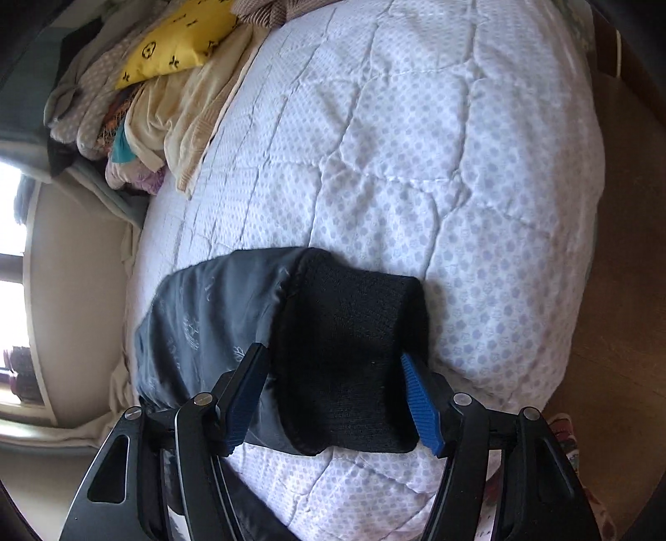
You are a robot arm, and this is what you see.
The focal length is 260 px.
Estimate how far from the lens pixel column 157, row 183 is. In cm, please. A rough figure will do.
53 centimetres
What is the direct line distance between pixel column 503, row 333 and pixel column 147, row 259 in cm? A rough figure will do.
71 centimetres
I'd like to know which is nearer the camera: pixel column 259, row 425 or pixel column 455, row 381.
pixel column 455, row 381
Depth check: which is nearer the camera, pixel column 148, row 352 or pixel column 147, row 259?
pixel column 148, row 352
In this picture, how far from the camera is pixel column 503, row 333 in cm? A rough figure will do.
8 centimetres
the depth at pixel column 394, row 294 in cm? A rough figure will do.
10 centimetres
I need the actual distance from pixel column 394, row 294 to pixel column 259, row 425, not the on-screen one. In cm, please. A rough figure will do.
10 centimetres
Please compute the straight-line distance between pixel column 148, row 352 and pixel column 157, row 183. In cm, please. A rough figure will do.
51 centimetres
